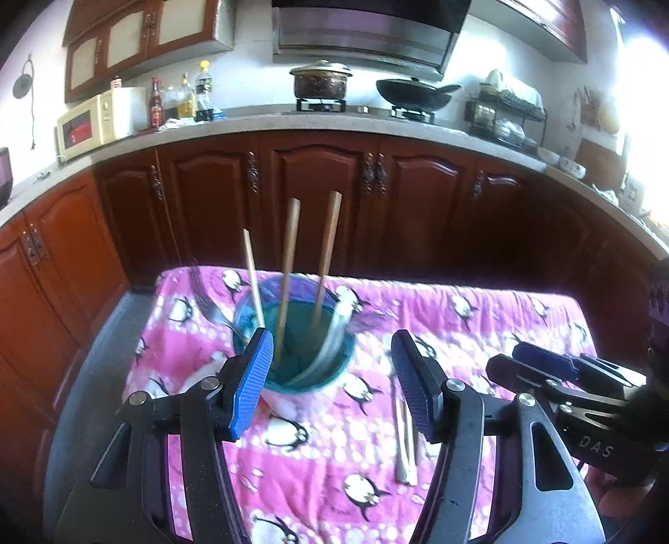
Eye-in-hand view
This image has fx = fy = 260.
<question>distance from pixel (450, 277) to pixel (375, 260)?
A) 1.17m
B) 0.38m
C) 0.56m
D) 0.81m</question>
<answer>B</answer>
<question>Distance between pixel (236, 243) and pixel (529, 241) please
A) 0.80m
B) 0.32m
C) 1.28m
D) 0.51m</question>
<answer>C</answer>
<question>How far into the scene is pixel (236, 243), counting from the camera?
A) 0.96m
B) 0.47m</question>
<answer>A</answer>
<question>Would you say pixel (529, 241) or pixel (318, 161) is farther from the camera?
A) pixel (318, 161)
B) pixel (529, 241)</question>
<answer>B</answer>
